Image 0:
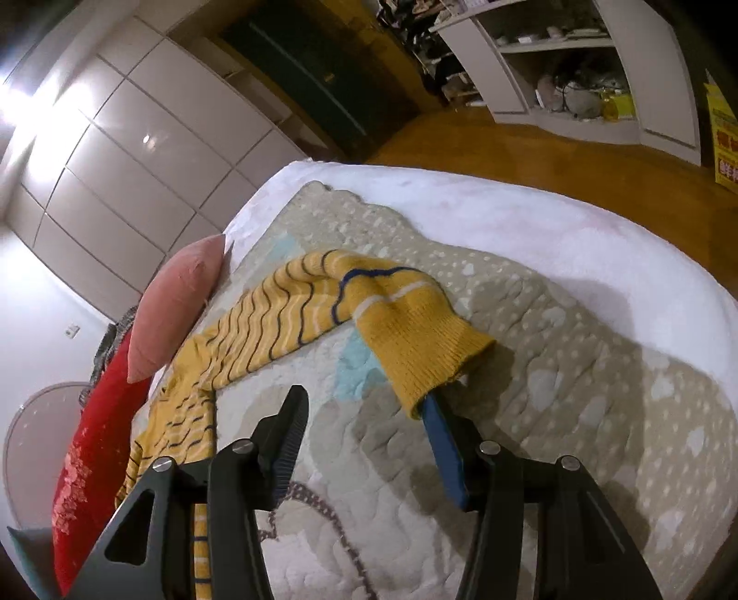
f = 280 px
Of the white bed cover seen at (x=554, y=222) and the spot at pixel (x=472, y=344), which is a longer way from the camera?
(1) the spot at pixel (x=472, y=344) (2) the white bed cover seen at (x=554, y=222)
(2) the white bed cover seen at (x=554, y=222)
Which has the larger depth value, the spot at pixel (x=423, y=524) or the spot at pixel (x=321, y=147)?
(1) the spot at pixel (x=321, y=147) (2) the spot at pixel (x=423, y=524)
(1) the spot at pixel (x=321, y=147)
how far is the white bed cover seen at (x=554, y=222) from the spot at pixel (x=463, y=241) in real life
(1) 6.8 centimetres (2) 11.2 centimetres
(1) 6.8 centimetres
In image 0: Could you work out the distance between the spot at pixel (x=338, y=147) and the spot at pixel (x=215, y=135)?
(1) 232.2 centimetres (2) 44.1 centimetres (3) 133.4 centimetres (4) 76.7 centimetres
(3) 133.4 centimetres
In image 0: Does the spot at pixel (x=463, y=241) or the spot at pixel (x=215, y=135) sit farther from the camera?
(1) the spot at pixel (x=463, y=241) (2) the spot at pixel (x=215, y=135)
(2) the spot at pixel (x=215, y=135)
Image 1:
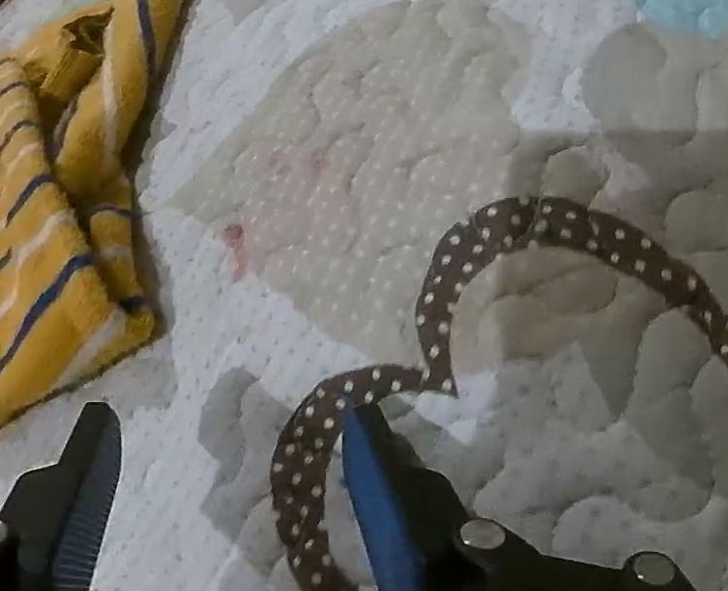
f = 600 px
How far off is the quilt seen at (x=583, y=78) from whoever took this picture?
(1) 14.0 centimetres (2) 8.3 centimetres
(1) 14.0 centimetres
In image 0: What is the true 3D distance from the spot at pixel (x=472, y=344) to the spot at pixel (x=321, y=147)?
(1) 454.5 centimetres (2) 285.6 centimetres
(2) 285.6 centimetres
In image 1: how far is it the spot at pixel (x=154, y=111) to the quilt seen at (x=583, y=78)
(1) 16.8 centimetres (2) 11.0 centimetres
(1) 16.8 centimetres
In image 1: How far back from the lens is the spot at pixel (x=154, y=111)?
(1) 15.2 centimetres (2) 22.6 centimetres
(2) 22.6 centimetres
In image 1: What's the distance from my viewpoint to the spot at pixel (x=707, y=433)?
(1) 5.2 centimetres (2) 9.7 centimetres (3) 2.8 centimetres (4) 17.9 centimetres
(2) 9.7 centimetres
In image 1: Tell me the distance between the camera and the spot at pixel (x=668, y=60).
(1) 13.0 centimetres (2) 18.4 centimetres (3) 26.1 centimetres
(1) 13.0 centimetres
